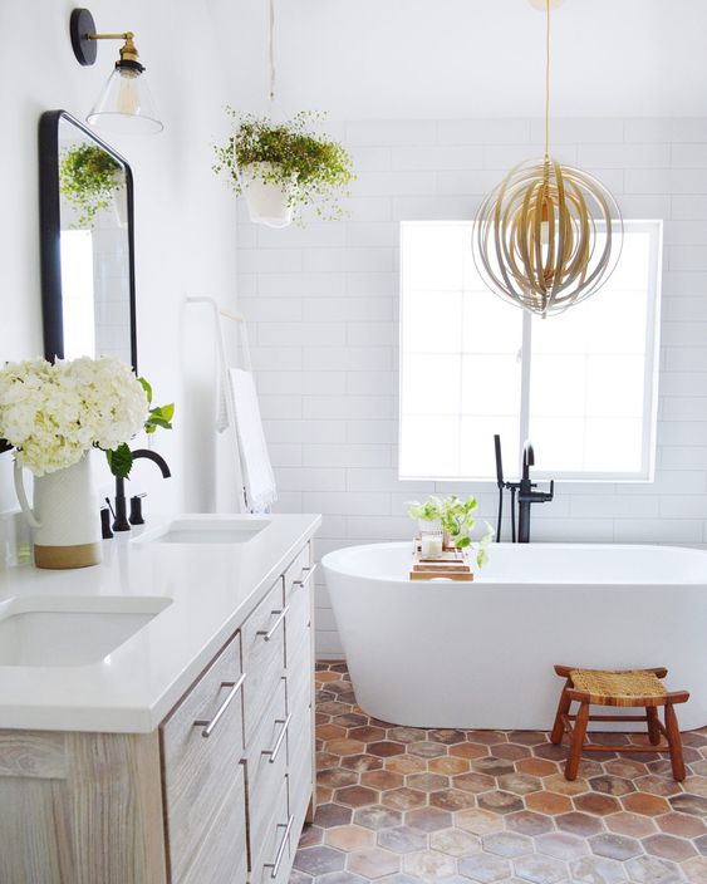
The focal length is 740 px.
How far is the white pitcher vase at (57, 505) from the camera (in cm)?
156.8
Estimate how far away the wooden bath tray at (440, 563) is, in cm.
303.5
